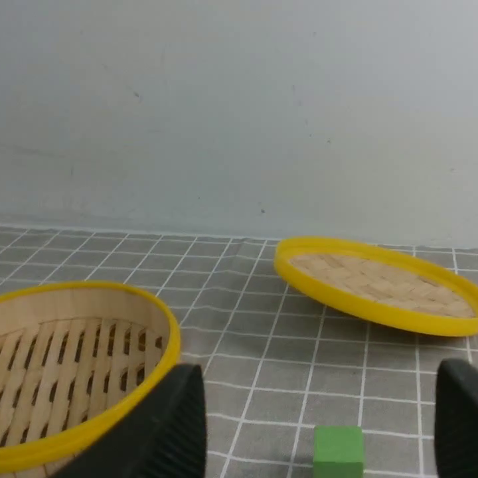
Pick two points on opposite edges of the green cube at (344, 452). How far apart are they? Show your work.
True span ≈ 3.4 cm
Opposite edges: (313, 452), (363, 452)
Span in the image = 363 - 313 = 50 px
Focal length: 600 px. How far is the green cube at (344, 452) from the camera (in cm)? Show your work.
Distance = focal length * true span / span in the image = 600 * 3.4 / 50 = 40.8 cm
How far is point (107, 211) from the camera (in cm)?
82.7
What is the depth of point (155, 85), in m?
0.730
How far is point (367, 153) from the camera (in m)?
0.718
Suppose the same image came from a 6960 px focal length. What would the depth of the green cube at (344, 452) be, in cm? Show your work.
Distance = focal length * true span / span in the image = 6960 * 3.4 / 50 = 473.3 cm
